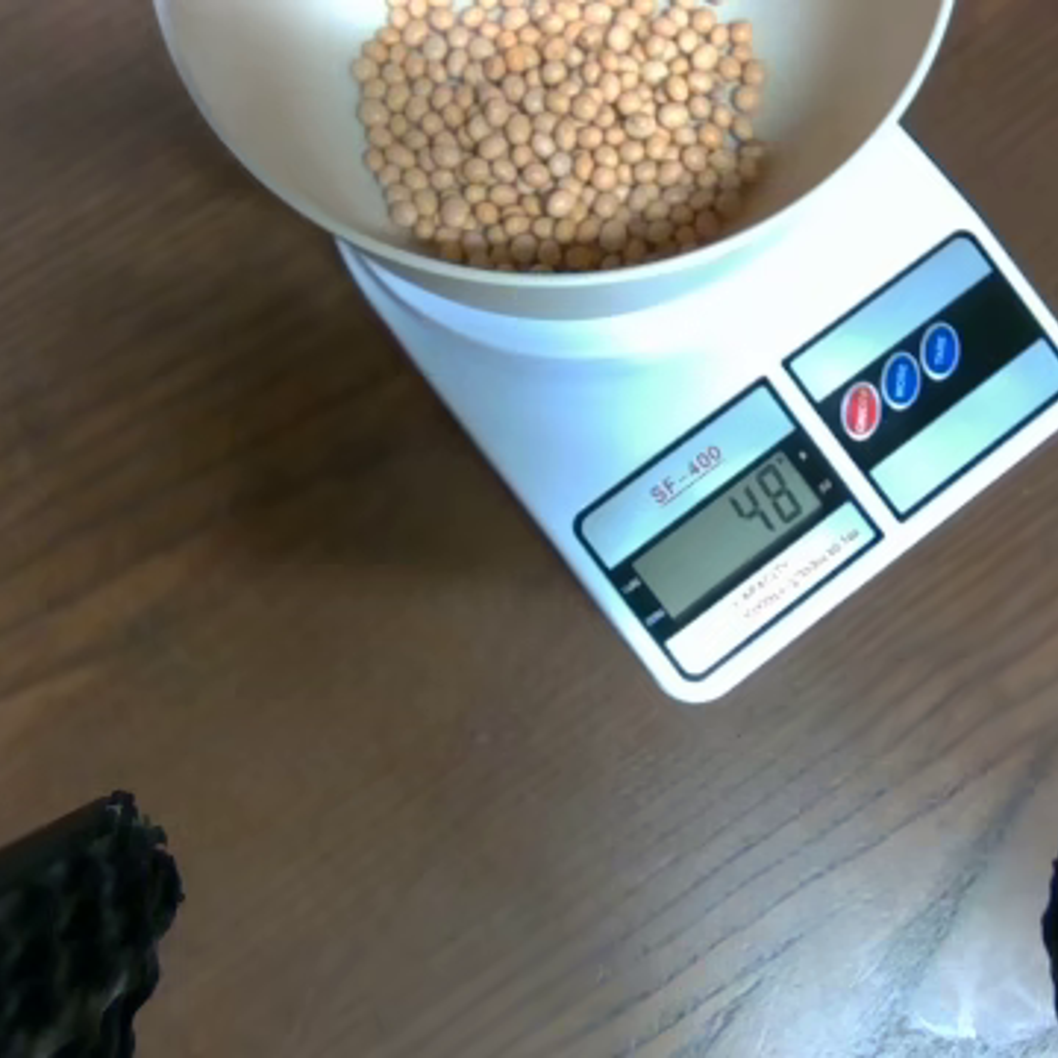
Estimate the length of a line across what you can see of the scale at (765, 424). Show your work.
Physical span ≈ 15.2 cm
Edge pixels: (512, 487), (936, 166)
Apparent span = √((936 − 512)² + (487 − 166)²) = 532 px
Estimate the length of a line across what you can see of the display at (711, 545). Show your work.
Physical span ≈ 5.1 cm
Edge pixels: (653, 590), (803, 477)
Apparent span = √((803 − 653)² + (590 − 477)²) = 188 px
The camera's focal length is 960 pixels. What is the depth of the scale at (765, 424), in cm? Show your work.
Distance from the camera = focal length × physical span ÷ apparent span = 960 × 15.2 ÷ 532 = 27.4 cm
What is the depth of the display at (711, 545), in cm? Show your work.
Distance from the camera = focal length × physical span ÷ apparent span = 960 × 5.1 ÷ 188 = 26.0 cm
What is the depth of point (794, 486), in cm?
26.0
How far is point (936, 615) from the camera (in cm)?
27.2
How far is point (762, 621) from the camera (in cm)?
25.7
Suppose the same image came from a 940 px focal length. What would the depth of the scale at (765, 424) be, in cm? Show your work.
Distance from the camera = focal length × physical span ÷ apparent span = 940 × 15.2 ÷ 532 = 26.9 cm
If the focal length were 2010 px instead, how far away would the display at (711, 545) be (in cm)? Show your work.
Distance from the camera = focal length × physical span ÷ apparent span = 2010 × 5.1 ÷ 188 = 54.5 cm
